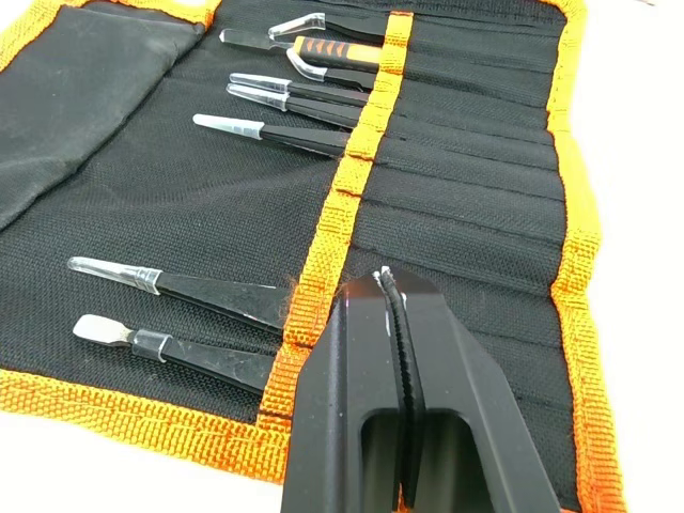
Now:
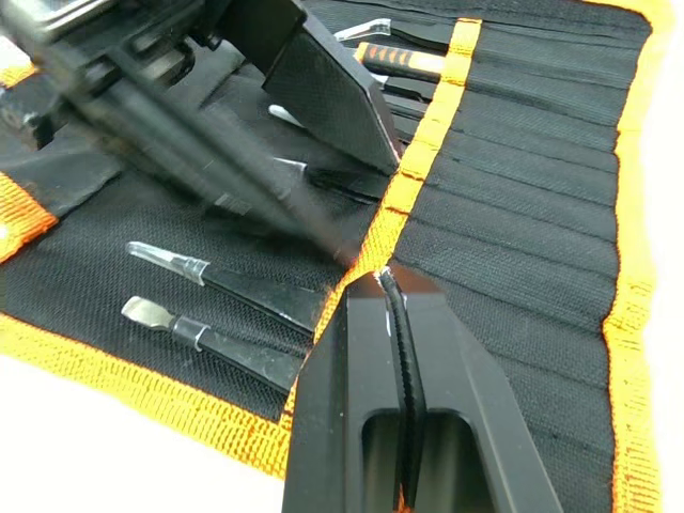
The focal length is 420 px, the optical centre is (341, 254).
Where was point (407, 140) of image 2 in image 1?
[351, 126]
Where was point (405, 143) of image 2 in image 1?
[349, 129]
